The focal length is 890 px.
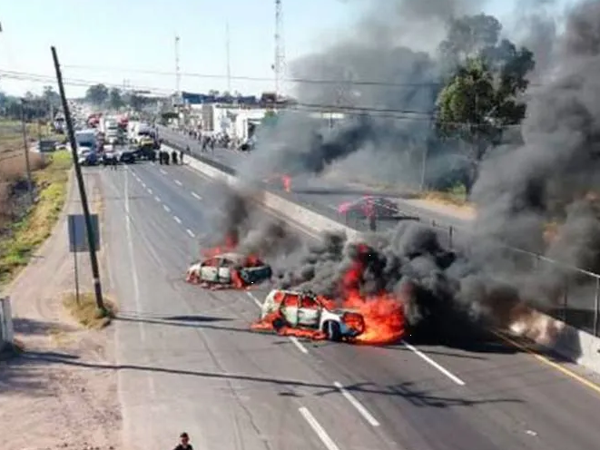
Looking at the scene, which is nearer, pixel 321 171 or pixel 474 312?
pixel 474 312

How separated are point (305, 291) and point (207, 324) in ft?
11.1

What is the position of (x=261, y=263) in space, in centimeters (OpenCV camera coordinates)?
(-154, 158, 3682)

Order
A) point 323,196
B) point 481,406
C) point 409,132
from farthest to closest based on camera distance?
point 409,132, point 323,196, point 481,406

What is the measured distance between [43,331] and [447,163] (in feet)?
141

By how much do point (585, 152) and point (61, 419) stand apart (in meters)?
19.7

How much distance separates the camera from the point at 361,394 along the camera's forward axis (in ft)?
66.8

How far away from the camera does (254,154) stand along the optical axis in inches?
3151

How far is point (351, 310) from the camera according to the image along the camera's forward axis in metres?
26.2

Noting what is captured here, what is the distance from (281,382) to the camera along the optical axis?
21.7m

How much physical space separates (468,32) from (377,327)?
50200mm

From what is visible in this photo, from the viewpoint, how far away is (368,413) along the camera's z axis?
62.1 feet

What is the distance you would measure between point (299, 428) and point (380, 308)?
348 inches

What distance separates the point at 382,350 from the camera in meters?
24.5

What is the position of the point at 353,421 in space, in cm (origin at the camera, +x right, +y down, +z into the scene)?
(111, 409, 1845)

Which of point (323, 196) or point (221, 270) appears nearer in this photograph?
point (221, 270)

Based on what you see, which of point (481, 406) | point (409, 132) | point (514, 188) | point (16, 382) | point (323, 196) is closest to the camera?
point (481, 406)

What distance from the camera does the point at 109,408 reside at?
20466 millimetres

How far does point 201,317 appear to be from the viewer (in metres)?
30.0

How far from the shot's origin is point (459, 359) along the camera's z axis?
23132 mm

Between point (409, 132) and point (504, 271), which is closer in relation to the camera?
point (504, 271)

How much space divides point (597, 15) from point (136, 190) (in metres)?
43.6

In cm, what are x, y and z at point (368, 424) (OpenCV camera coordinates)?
(140, 411, 1827)
